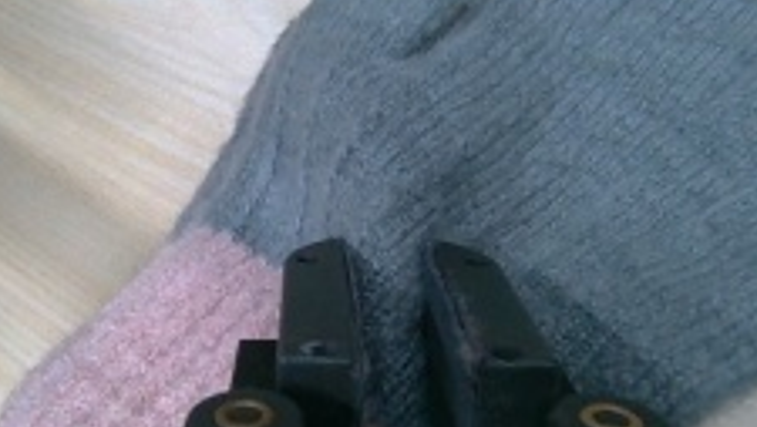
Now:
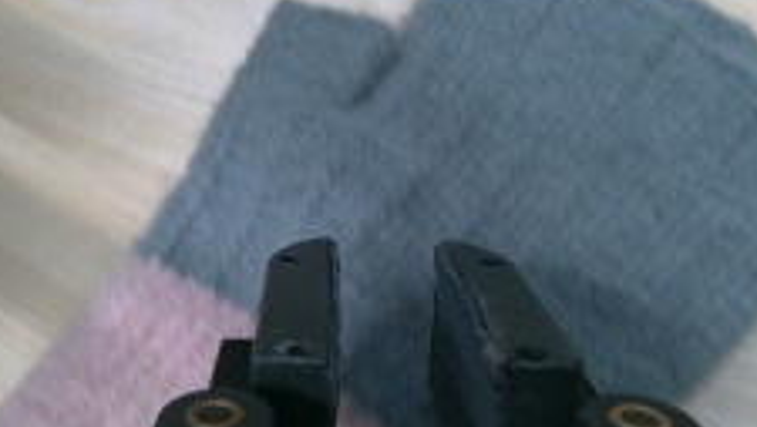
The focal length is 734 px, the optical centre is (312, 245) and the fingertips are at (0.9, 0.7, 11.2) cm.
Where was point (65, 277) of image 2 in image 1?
[55, 239]
